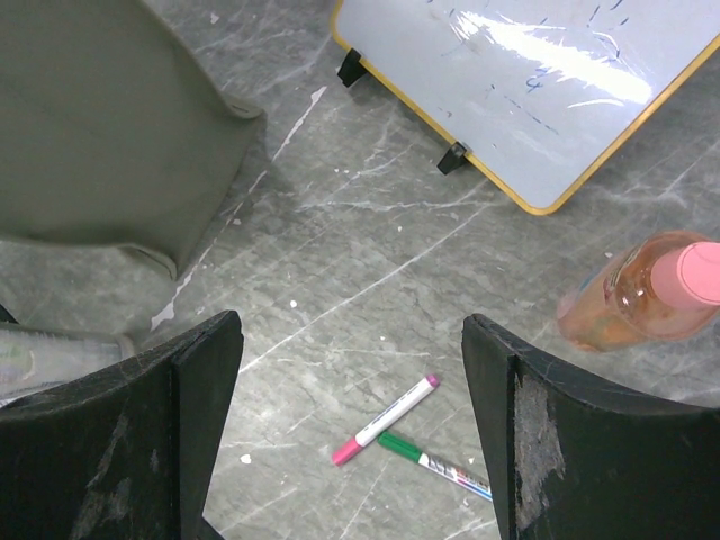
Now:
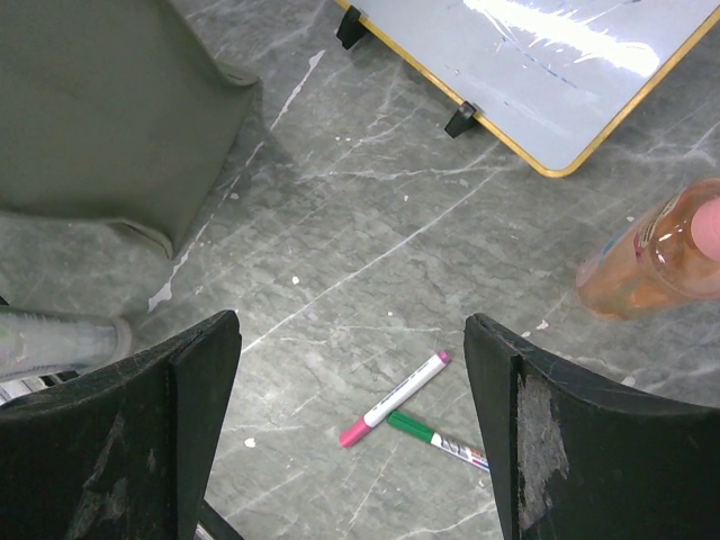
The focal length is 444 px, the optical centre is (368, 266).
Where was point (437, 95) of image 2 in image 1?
[430, 132]
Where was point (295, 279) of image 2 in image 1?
[293, 303]
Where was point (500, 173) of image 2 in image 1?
[488, 208]
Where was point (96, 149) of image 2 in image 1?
[110, 180]
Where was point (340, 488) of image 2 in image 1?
[331, 505]
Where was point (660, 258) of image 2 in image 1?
[625, 301]
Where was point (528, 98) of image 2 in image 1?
[514, 141]
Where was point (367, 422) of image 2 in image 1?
[358, 441]
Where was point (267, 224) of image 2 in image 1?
[267, 249]
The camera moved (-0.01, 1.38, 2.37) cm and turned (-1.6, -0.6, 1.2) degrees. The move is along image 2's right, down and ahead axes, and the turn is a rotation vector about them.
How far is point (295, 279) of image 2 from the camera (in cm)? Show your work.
Match in image 1: (293, 303)
Lens distortion: small
Without the rotation = (293, 303) rotated by (1.6, 0.6, -1.2) degrees = (299, 292)
Disparity in y = 292 - 279 = 13 px
Pixels from centre = 292 - 266 = 26 px
Depth = (focal length * move down - pixels from centre * move ahead) / disparity = (444 * 1.38 - 26 * 2.37) / 13 = (612.72 - 61.62) / 13 = 551.1 / 13 = 42.4 cm
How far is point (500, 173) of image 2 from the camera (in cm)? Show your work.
Match in image 1: (488, 208)
Lens distortion: small
Without the rotation = (488, 208) rotated by (1.6, 0.6, -1.2) degrees = (492, 193)
Disparity in y = 193 - 173 = 20 px
Pixels from centre = 193 - 266 = -73 px
Depth = (focal length * move down - pixels from centre * move ahead) / disparity = (444 * 1.38 - (-73) * 2.37) / 20 = (612.72 - (-173.01)) / 20 = 785.73 / 20 = 39.3 cm
